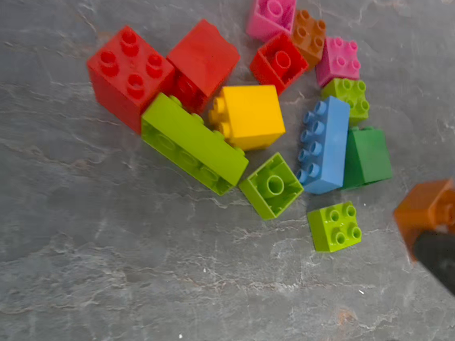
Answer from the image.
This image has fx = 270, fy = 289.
### Where the lime square brick near (335, 228) is the reference, is the lego near (131, 72) right or left of it in the photo?
left

### The lego near (131, 72) is the goal: which vertical direction on screen gets the green brick near (176, 133) there?
up

### In image coordinates, is the green brick near (176, 133) located right or left of the lime square brick near (335, 228)?
left

### depth check: moving the lego near (131, 72) to the lime square brick near (335, 228), does it go closer to the camera or farther from it?
farther

### Is the measured width of the lime square brick near (335, 228) above 2 inches?
No.

### Image-space vertical direction needed to move the green brick near (176, 133) onto the lime square brick near (335, 228): up or down?
down

